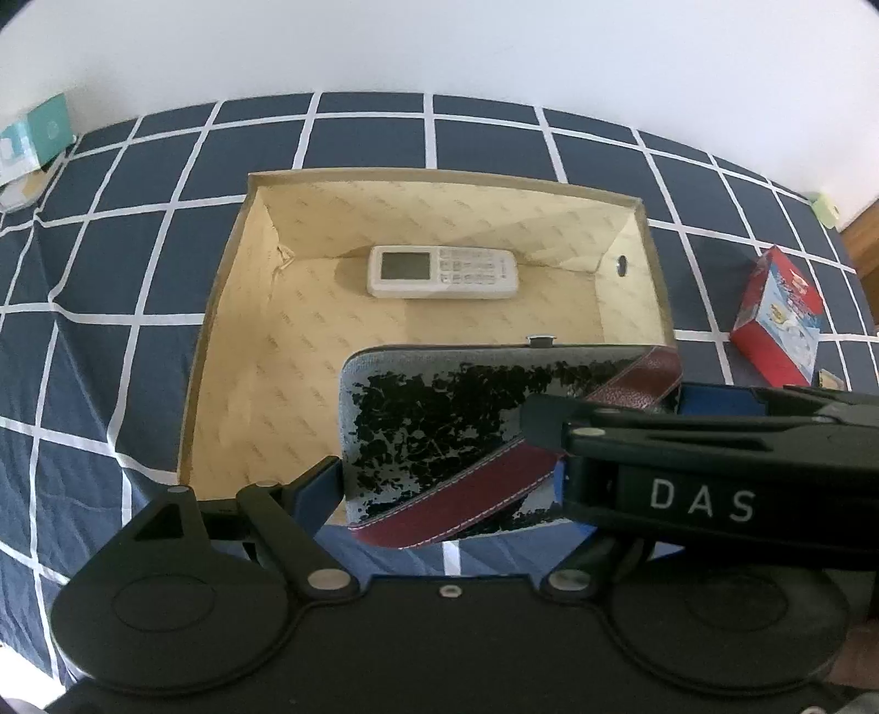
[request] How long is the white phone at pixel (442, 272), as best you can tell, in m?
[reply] I'd guess 0.128m.
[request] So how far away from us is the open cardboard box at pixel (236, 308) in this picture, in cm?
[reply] The camera is 24.8cm from the open cardboard box at pixel (236, 308).
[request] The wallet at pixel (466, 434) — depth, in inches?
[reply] I'd estimate 5.2in.
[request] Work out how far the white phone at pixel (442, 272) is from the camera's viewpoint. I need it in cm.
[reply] About 33.2cm from the camera.
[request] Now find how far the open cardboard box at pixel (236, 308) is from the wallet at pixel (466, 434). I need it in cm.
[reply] Estimated: 20.0cm.
